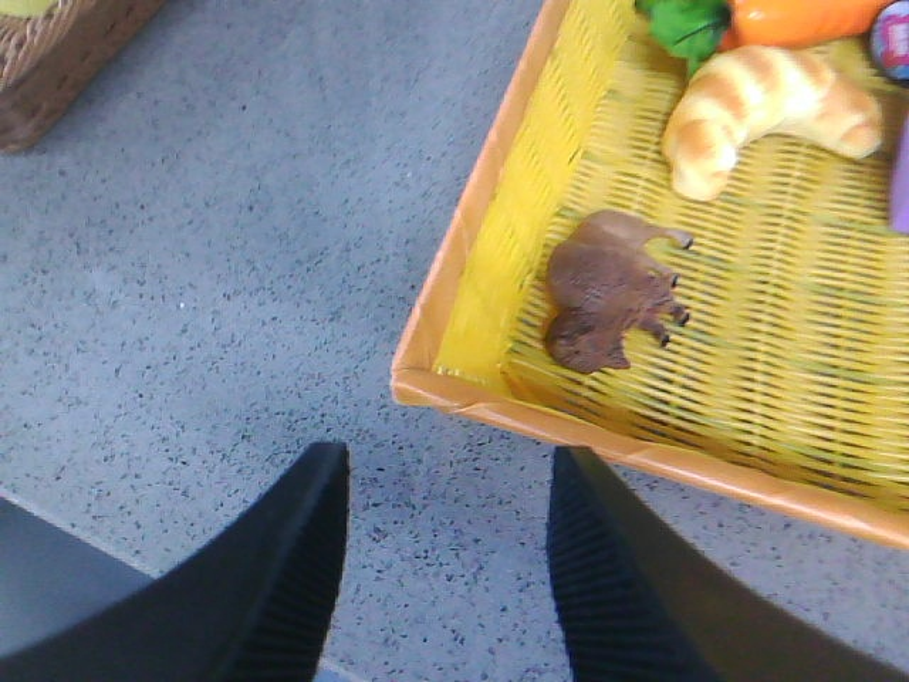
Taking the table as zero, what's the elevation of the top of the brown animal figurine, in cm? around 4.5 cm
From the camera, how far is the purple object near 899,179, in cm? around 34.4 cm
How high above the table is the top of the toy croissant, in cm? around 4.3 cm
